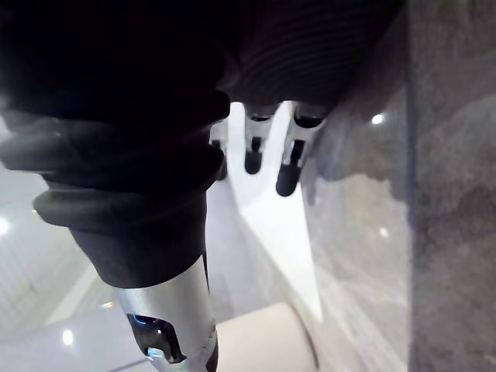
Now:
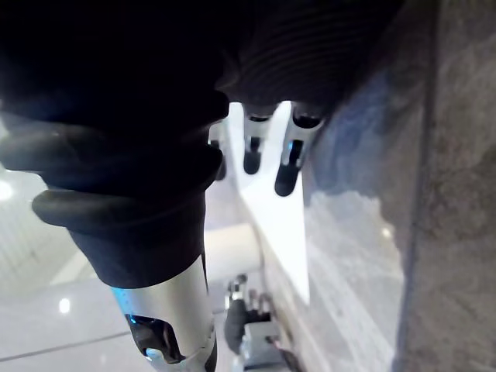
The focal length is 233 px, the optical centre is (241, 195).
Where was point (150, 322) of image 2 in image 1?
on the gripper
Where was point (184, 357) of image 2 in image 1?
on the gripper
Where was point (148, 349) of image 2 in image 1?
on the gripper
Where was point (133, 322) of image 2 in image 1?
on the gripper
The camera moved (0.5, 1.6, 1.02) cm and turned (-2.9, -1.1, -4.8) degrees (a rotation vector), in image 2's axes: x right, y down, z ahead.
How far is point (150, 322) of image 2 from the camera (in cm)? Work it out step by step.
Same point in image 1: it moves with the camera, so can't triangulate
Estimated depth: about 8.8 cm
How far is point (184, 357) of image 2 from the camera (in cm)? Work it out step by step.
Same point in image 1: it moves with the camera, so can't triangulate
Estimated depth: about 10.1 cm
